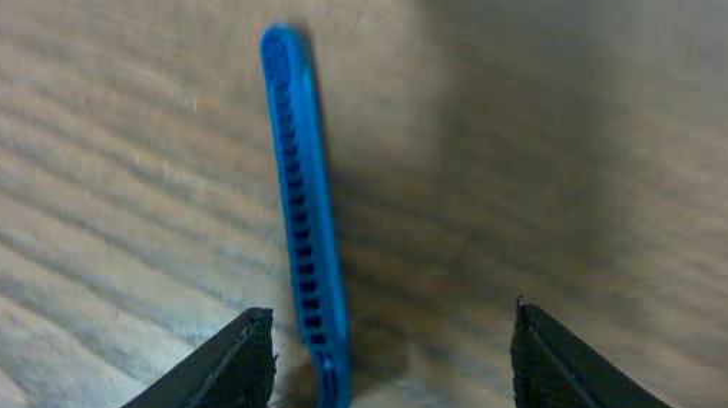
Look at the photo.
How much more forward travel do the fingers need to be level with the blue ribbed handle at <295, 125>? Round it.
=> approximately 5 centimeters
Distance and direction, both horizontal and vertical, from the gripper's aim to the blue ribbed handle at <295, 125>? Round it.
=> left by 2 centimeters / up by 3 centimeters
